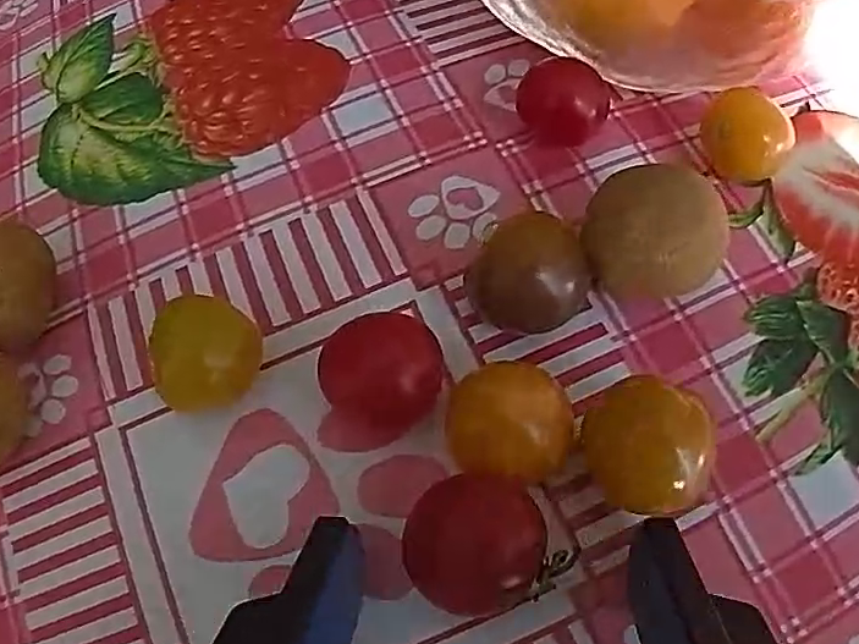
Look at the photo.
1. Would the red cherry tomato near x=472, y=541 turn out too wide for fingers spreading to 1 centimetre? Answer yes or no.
Yes
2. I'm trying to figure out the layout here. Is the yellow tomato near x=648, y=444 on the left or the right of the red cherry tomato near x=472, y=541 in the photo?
right
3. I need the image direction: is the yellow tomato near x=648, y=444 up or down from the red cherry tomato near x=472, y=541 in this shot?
up
